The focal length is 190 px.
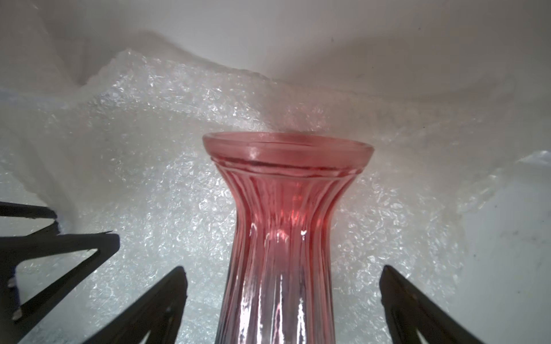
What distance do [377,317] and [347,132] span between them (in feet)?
0.536

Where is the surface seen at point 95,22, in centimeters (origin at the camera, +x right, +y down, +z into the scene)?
(-17.3, -13.0, 18.2)

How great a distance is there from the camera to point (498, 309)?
0.157 metres

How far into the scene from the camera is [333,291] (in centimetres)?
18.4

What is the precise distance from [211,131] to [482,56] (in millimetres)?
209

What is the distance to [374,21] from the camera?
0.457ft

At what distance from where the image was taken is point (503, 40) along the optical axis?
0.416 feet

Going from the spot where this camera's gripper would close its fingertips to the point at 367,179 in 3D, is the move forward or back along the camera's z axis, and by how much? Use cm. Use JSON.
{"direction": "forward", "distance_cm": 6.4}

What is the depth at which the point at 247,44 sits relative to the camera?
15.9 centimetres

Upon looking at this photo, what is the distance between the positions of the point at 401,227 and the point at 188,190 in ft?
0.650

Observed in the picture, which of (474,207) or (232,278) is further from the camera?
(474,207)

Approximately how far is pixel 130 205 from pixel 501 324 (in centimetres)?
36.2

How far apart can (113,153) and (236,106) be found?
14.8cm

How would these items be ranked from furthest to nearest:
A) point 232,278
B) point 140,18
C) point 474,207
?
point 140,18 > point 474,207 > point 232,278

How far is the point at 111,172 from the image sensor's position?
0.210 m

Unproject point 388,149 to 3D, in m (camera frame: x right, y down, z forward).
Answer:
(0.088, -0.015, 0.152)

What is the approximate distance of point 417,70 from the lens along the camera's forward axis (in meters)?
0.139

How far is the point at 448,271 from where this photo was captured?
0.160 m

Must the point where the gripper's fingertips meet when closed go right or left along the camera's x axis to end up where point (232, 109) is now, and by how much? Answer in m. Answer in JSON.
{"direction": "left", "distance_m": 0.040}

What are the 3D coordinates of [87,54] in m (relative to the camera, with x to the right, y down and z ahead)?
(-0.187, -0.106, 0.189)

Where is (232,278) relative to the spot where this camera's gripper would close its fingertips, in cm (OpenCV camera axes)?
(-3.0, 1.6, 3.2)

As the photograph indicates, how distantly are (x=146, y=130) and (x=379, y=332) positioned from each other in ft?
0.949

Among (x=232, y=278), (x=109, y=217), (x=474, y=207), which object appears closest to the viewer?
(x=232, y=278)

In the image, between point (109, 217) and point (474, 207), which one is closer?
point (474, 207)

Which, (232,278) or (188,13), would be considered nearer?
(232,278)

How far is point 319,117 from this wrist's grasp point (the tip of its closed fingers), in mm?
115

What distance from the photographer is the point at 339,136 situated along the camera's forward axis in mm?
158
